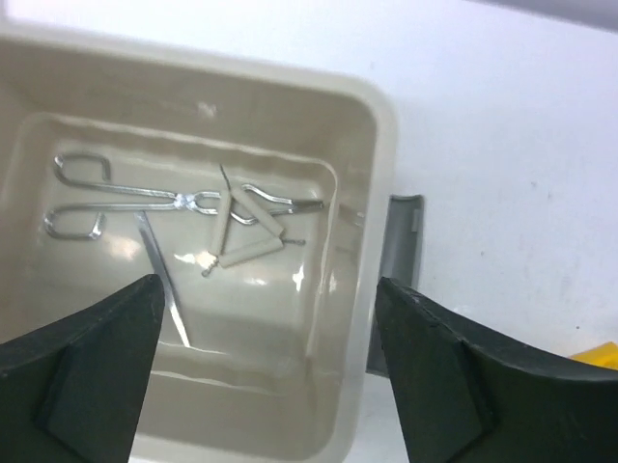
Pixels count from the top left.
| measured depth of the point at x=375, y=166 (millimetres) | 228 |
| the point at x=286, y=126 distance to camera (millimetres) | 284 |
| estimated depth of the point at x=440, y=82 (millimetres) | 396 |
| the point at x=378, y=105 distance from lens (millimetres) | 231 |
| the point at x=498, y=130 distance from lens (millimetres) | 393 |
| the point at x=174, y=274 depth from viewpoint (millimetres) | 350 |
